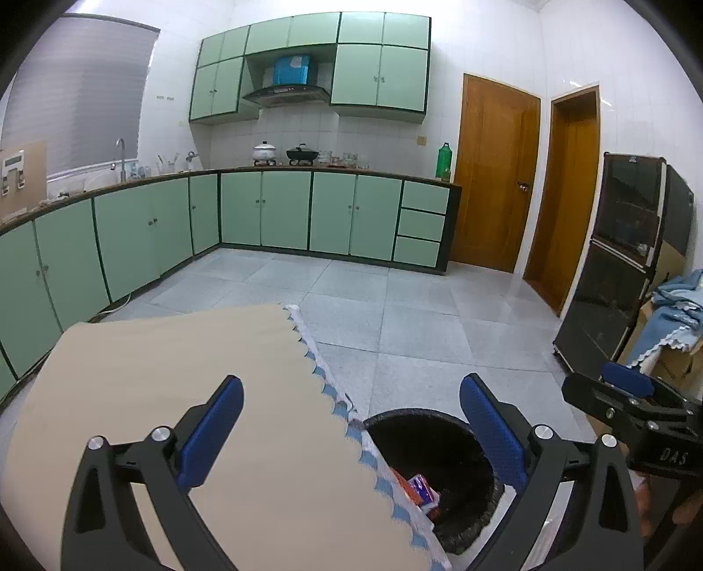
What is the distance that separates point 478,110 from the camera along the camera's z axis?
1.938m

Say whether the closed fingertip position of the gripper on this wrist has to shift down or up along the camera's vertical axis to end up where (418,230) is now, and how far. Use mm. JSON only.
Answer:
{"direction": "up", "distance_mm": 588}

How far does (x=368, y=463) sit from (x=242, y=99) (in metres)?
2.833

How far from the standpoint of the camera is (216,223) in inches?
89.28

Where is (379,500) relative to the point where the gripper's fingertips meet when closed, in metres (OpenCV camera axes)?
(0.027, 0.161, 0.078)

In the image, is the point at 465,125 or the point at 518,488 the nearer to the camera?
the point at 518,488

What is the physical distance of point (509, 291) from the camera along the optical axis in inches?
82.22

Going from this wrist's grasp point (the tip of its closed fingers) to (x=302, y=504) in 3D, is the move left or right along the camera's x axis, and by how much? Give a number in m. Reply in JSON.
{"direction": "left", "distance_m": 0.047}

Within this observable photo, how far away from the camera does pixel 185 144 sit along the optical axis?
2.045 m

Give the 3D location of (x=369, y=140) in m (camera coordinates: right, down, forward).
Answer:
(0.169, -1.521, 2.269)

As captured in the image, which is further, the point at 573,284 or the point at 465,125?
the point at 465,125

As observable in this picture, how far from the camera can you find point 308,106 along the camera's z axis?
2.175 meters

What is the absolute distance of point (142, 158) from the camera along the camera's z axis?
156.6 centimetres

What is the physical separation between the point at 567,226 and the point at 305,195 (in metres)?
2.439

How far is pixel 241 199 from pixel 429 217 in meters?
1.648

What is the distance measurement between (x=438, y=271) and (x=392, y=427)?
1.840 metres

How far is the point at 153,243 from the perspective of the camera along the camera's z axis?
1509 millimetres

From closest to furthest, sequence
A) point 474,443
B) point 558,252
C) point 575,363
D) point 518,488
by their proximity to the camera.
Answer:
point 518,488 < point 474,443 < point 575,363 < point 558,252

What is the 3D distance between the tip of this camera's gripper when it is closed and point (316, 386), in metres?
0.233

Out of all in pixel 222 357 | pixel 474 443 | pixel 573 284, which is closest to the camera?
pixel 222 357

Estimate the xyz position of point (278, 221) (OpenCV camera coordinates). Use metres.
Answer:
(-0.637, -0.681, 2.230)

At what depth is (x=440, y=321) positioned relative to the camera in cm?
154.3

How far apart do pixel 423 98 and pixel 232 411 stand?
2.371 m

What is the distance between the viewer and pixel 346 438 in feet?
0.901

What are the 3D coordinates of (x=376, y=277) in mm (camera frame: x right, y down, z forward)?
(187, -164, 2039)

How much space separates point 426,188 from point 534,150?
1477 mm

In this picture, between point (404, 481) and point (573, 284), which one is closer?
point (404, 481)
